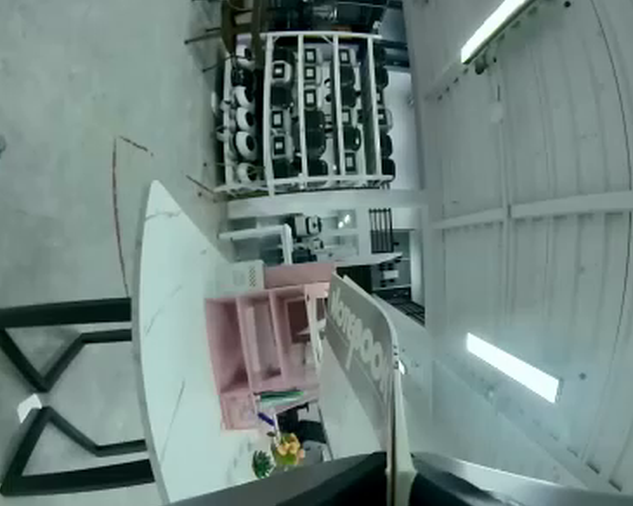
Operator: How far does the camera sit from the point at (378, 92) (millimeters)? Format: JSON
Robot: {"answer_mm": 3343}
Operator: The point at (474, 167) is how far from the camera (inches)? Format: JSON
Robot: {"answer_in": 109.6}
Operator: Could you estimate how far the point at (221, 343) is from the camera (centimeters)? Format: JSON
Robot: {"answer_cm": 66.0}
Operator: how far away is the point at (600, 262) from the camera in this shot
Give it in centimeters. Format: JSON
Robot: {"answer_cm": 116.6}
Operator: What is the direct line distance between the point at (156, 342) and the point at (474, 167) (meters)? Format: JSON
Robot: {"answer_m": 3.380}
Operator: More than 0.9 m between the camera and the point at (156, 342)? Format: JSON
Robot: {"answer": false}
